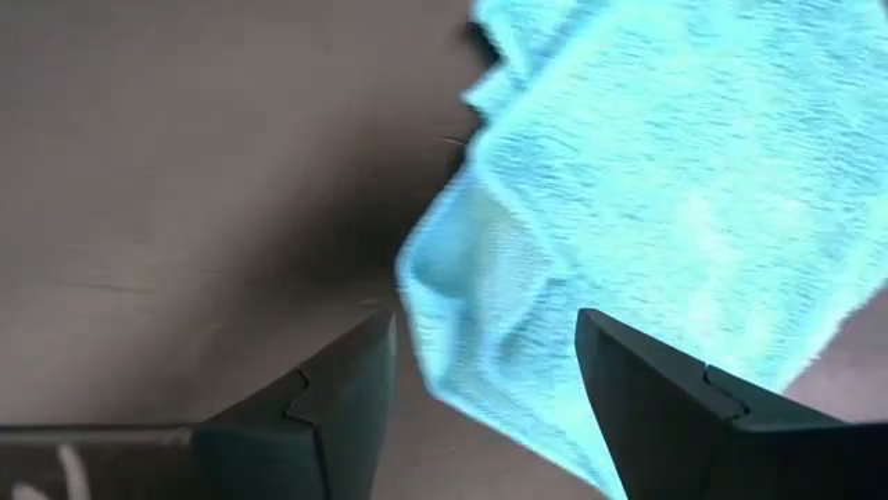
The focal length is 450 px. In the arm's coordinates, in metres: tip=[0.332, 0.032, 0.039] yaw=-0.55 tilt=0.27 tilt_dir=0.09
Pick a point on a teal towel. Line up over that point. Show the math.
Teal towel: pixel (663, 199)
Where the gripper would land: (454, 291)
Offset right in the picture: about 0.077 m
Offset up in the picture: about 0.029 m
Picture right, in the arm's axes = (cos(yaw), sin(yaw)) = (cos(-0.55), sin(-0.55)) = (0.853, -0.523)
Picture up, in the arm's axes = (-sin(yaw), cos(yaw)) = (0.523, 0.853)
Move = offset right * picture right + offset up * picture up = 0.077 * (0.853, -0.523) + 0.029 * (0.523, 0.853) = (0.081, -0.016) m
Goal = tip + move = (0.332, 0.032) + (0.081, -0.016) = (0.413, 0.016) m
Distance to move = sqrt(0.081^2 + (-0.016)^2) = 0.083 m
Lined up to begin with (within 0.02 m)? 0.083 >= 0.02, so no
